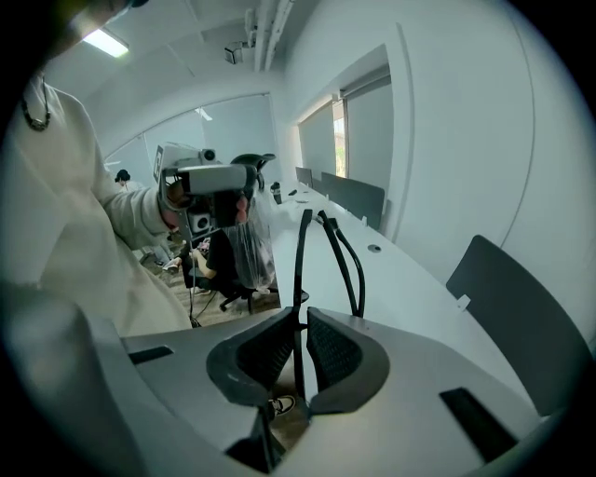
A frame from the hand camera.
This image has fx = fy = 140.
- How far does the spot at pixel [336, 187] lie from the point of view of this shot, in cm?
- That's 107.0 centimetres.
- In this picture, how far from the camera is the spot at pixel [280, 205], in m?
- The depth is 1.326 metres.
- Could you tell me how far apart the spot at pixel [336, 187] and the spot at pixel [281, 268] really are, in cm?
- My estimate is 80.6 centimetres.
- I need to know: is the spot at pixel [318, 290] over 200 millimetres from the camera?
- yes
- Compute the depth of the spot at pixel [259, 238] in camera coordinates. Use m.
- Estimated at 0.855 metres.
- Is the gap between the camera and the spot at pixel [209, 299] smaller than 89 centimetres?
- no
